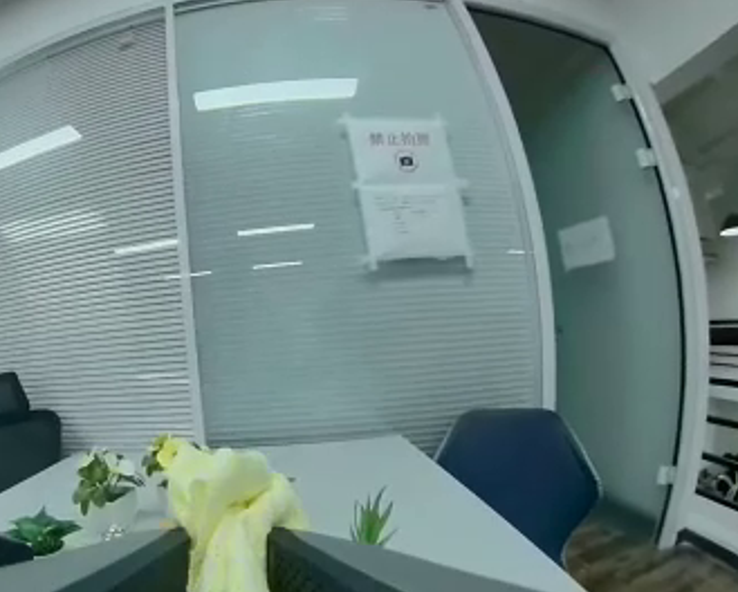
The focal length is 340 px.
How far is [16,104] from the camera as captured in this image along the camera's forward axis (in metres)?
0.82

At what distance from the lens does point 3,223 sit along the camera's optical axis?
0.74 m

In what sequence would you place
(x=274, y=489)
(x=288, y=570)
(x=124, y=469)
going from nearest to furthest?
(x=288, y=570) → (x=274, y=489) → (x=124, y=469)

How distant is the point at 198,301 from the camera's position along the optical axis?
2.952 feet

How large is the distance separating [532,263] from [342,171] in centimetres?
67.4

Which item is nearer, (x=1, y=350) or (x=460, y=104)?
(x=1, y=350)

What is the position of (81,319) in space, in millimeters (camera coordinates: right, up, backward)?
(-861, -40, -783)

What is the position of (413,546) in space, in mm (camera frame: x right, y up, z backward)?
(89, -337, -418)

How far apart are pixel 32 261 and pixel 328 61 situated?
1242 mm

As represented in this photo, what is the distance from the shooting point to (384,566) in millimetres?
73

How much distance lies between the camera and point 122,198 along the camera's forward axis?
877 millimetres

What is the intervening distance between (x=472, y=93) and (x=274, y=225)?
882 millimetres

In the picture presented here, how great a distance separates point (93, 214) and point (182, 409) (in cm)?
71.2

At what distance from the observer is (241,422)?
88.1 cm

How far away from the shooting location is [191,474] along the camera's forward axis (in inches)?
3.51

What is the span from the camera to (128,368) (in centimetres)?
80.3

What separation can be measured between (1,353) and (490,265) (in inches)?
66.00

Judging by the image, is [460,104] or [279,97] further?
[460,104]

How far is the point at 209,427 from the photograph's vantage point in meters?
0.85

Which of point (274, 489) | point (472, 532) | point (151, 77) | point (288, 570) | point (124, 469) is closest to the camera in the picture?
point (288, 570)

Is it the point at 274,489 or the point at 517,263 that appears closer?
the point at 274,489

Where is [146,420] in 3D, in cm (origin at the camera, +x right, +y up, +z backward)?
(-63.4, -36.2, -79.5)

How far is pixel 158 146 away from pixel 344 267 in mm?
719
